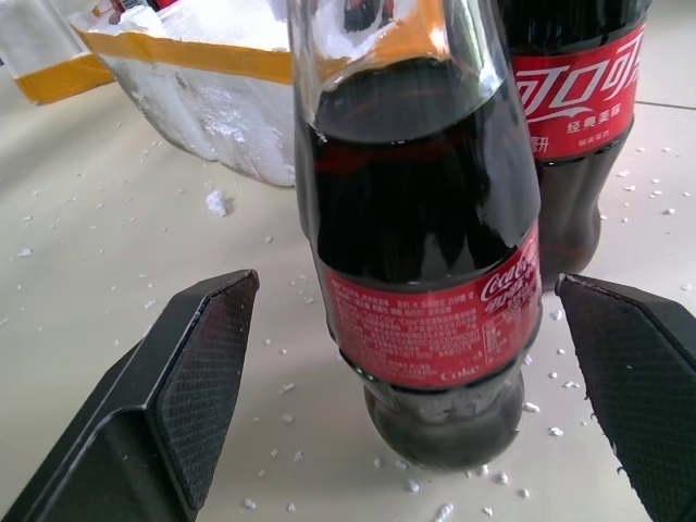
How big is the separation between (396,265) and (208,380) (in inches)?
1.52

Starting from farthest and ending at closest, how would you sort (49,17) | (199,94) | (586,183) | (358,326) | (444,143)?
(49,17) > (199,94) > (586,183) > (358,326) > (444,143)

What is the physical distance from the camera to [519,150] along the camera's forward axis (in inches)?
3.12

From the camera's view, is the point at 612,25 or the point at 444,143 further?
the point at 612,25

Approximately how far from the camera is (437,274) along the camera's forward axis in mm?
81

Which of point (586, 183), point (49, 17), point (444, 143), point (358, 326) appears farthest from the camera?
point (49, 17)

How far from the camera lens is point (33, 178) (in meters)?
0.369

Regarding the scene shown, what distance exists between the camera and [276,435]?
0.167 meters

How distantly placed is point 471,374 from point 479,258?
3.1 cm

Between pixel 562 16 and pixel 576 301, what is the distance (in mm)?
76

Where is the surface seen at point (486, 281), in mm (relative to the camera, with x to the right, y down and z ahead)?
(28, 4, 85)

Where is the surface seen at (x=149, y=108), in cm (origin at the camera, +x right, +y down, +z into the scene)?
(-13.6, -10.6, 29.8)

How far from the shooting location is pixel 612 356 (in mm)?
79

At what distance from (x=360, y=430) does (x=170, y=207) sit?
20.3cm

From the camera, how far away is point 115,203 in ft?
1.012

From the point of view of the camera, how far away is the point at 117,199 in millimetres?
311

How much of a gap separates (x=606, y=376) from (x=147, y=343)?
3.25 inches

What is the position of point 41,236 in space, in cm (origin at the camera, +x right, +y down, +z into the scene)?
(-21.8, -1.7, 30.5)

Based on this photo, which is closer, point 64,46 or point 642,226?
point 642,226

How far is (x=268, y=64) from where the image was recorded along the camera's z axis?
184mm

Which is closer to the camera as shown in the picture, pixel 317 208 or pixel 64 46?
pixel 317 208

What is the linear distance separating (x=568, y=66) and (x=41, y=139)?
0.474 m

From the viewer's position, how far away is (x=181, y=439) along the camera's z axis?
6.2cm
